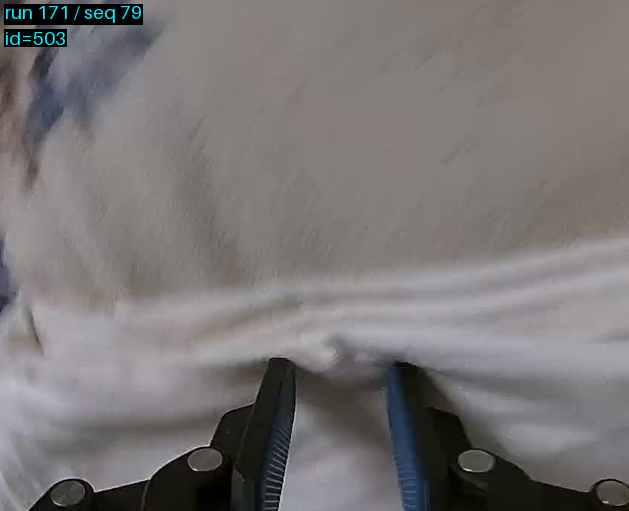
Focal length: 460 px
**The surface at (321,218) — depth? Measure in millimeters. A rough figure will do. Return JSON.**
{"estimate_mm": 113}

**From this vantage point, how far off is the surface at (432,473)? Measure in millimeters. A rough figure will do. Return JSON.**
{"estimate_mm": 77}

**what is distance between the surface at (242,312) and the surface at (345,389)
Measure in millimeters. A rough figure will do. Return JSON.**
{"estimate_mm": 35}

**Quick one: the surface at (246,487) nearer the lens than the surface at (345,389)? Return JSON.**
{"estimate": true}

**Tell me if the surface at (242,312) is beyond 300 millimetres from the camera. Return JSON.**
{"estimate": false}

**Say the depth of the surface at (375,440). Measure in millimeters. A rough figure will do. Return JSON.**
{"estimate_mm": 113}

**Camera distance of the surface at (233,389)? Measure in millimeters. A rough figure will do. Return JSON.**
{"estimate_mm": 124}

